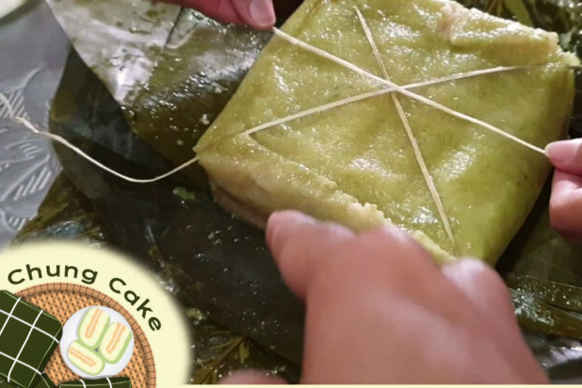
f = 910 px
please estimate depth for the chung cake near (373, 129)
a: 451 mm
b: 244 mm
Answer: a
